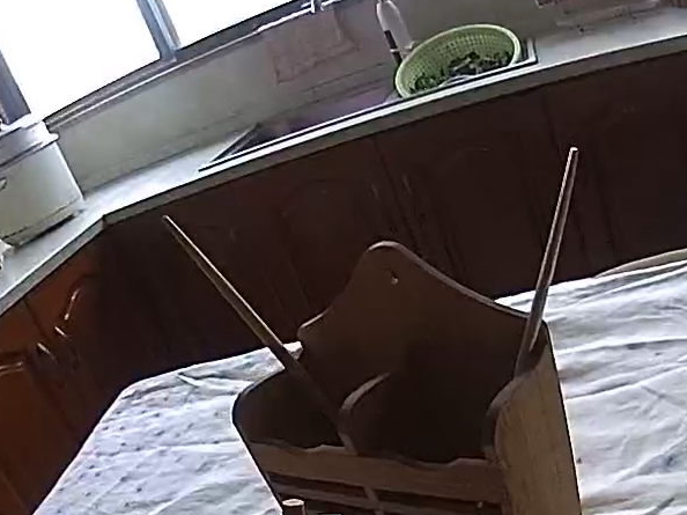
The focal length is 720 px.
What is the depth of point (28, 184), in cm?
179.5
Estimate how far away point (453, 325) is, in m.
0.327
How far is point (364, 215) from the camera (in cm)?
152.7
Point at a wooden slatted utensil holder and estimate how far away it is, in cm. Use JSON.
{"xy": [427, 484], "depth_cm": 30.3}
